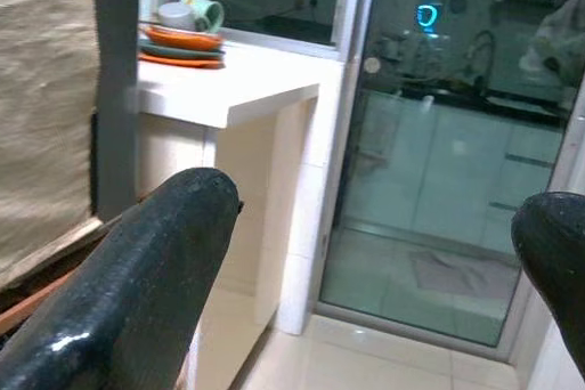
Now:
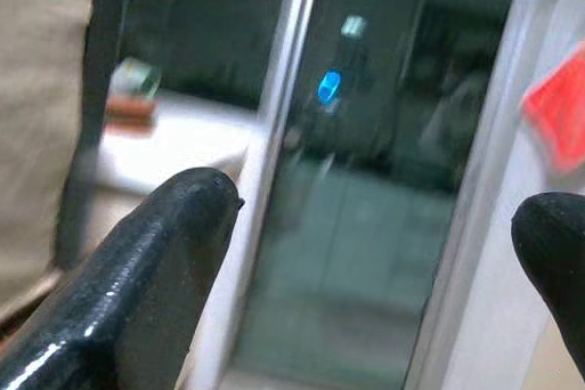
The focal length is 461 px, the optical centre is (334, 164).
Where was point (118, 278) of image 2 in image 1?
on the gripper
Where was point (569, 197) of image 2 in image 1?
on the gripper
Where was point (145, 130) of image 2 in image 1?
[212, 65]
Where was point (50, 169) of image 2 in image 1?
[72, 99]
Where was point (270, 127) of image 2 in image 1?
[346, 55]
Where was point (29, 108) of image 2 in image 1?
[26, 27]
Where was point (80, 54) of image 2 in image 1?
out of view
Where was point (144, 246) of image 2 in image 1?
on the gripper
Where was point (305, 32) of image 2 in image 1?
out of view
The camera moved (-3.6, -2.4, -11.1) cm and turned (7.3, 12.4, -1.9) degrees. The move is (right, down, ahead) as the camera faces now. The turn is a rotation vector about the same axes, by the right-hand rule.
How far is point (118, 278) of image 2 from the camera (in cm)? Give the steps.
In image 1: it moves with the camera, so can't triangulate
Depth ≈ 6.1 cm
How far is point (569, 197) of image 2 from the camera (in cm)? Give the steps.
In image 1: it moves with the camera, so can't triangulate
Depth ≈ 8.9 cm
